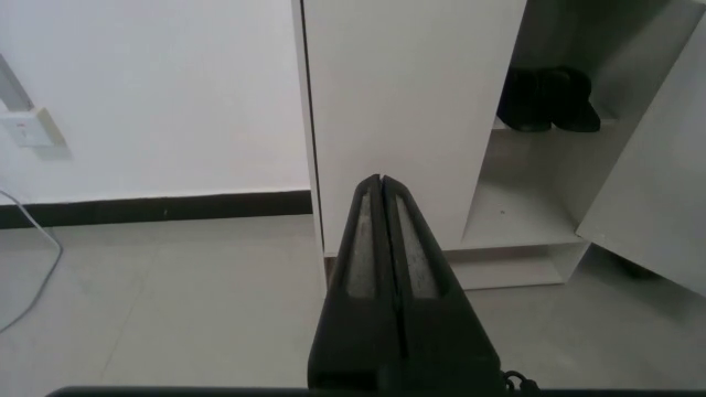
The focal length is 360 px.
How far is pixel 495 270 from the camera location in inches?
29.04

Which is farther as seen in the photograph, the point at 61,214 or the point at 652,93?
the point at 61,214

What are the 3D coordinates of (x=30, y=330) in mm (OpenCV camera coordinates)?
(-591, 235, 669)

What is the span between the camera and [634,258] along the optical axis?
579 millimetres

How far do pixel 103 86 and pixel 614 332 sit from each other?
41.03 inches

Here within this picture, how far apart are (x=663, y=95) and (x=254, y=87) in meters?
0.623

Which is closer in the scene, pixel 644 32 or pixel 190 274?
pixel 644 32

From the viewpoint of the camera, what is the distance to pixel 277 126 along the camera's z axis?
2.408 ft

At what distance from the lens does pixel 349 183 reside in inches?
19.65

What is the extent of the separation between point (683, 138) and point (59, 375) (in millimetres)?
1002

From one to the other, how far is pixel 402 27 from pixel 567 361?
2.003 feet

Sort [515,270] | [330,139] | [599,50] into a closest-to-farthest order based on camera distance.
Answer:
1. [330,139]
2. [599,50]
3. [515,270]

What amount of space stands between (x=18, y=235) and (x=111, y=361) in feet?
1.537

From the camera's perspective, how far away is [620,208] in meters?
0.559

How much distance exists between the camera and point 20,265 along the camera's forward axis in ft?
2.564

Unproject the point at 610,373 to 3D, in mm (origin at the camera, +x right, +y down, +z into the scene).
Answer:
(440, 288, 608)

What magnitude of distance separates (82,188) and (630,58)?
41.33 inches

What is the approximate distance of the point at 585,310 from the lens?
27.30 inches

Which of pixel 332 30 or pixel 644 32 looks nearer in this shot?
pixel 332 30

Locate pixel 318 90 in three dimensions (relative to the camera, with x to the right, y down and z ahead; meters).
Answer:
(-0.036, -0.126, 0.408)

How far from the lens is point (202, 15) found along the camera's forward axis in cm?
59.6

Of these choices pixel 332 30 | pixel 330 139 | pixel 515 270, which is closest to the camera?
pixel 332 30

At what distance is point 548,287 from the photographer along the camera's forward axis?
0.735 meters
